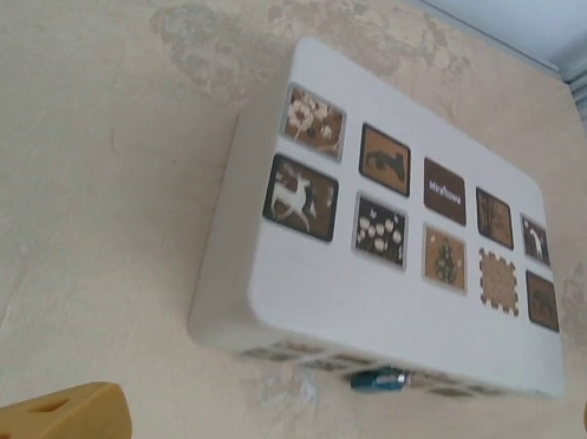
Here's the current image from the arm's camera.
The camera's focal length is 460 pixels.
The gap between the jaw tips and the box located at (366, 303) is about 0.142m.
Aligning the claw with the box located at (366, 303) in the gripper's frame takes 0.008m right and 0.065m down.
